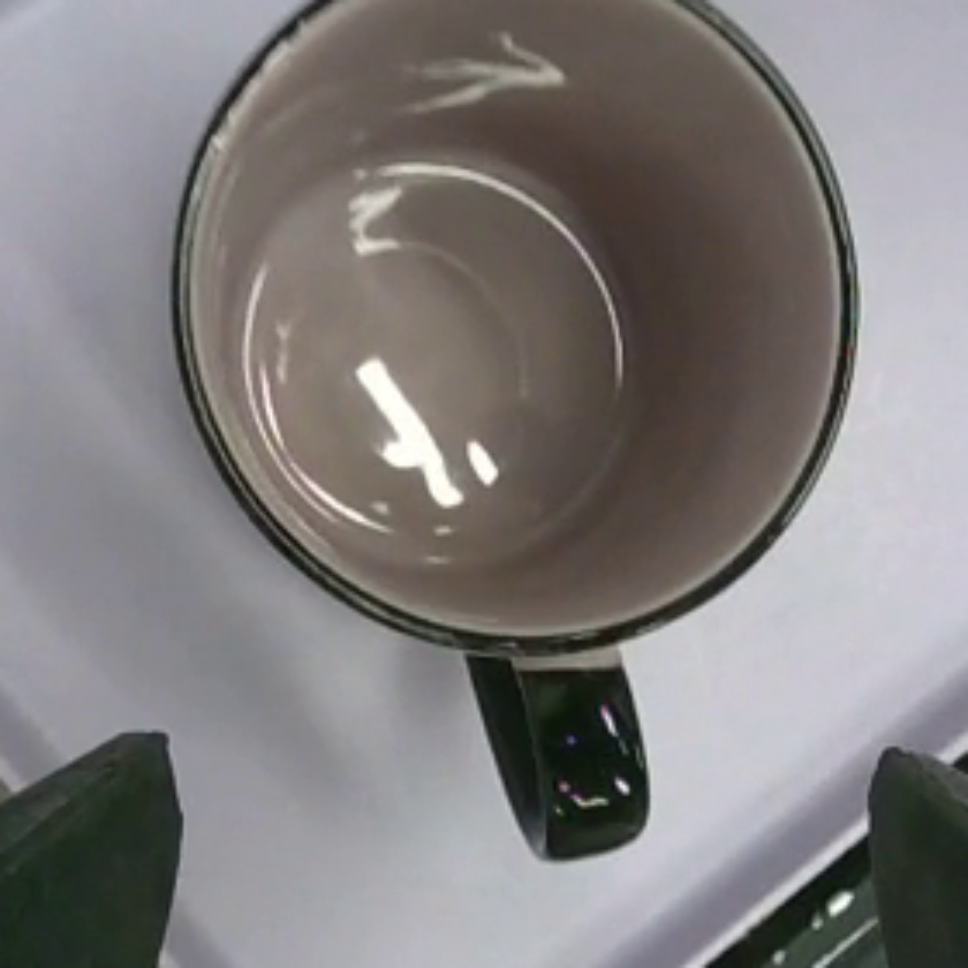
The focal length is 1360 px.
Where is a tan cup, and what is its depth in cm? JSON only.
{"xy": [513, 295], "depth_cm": 25.0}
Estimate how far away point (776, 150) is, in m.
0.179
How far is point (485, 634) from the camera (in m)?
0.172
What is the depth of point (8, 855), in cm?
10.4
